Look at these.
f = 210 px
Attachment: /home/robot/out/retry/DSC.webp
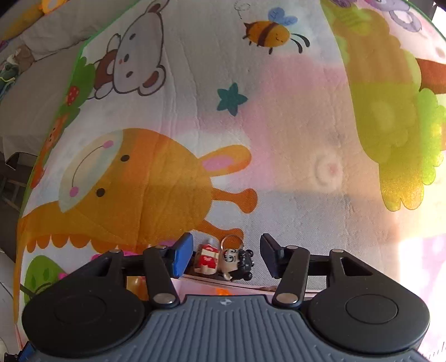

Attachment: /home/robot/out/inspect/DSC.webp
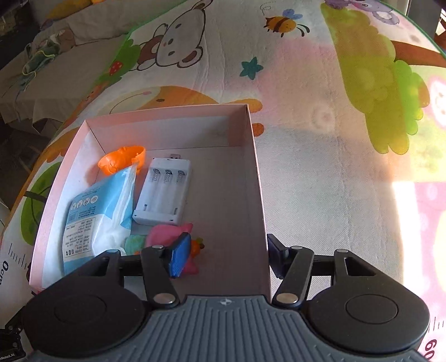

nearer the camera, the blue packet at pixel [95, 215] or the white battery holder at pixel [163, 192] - the blue packet
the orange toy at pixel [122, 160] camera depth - 22.1 cm
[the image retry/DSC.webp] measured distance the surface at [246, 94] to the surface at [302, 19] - 12.5 cm
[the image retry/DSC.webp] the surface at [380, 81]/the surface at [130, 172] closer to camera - the surface at [380, 81]
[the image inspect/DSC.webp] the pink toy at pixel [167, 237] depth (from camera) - 14.9 cm
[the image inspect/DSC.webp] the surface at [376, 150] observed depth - 22.8 cm
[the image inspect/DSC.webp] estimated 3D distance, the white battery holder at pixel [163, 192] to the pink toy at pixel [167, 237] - 6.8 cm
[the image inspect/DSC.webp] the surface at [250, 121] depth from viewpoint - 18.0 cm
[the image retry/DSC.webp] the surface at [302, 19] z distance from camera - 17.2 cm
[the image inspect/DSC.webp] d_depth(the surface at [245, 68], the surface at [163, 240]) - 17.7 cm
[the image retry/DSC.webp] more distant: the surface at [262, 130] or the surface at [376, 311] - the surface at [262, 130]
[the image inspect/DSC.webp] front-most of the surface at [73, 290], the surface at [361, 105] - the surface at [73, 290]
